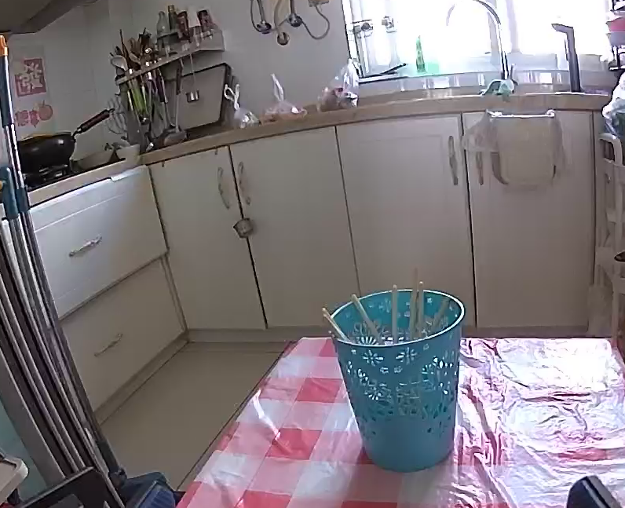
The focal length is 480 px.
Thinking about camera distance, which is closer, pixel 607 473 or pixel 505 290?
pixel 607 473

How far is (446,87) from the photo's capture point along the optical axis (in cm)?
178.2

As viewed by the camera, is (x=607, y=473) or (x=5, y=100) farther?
(x=5, y=100)

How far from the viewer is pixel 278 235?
159.0cm

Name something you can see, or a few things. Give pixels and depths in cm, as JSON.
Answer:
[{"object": "chopsticks", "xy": [414, 308], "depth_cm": 50.5}, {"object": "blue basket", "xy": [403, 391], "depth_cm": 41.6}, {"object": "table", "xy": [568, 391], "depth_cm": 51.8}]

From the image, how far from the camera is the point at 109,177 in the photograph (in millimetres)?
1493

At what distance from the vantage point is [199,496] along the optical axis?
1.524 ft

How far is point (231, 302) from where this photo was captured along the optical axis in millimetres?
1750

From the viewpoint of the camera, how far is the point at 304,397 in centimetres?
62.5

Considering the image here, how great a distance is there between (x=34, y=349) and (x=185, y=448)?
0.804 m

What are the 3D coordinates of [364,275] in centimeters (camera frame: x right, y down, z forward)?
(16.5, 6.7, 153.1)

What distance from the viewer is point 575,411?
0.478m

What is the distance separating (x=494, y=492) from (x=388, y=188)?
1.103 m

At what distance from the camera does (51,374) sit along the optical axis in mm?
578

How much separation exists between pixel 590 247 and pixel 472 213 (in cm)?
36.4

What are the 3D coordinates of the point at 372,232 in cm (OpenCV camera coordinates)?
(18.2, -6.6, 147.6)

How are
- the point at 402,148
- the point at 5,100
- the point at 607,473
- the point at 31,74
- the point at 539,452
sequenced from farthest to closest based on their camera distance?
the point at 31,74 → the point at 402,148 → the point at 5,100 → the point at 539,452 → the point at 607,473

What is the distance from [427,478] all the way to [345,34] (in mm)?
1778
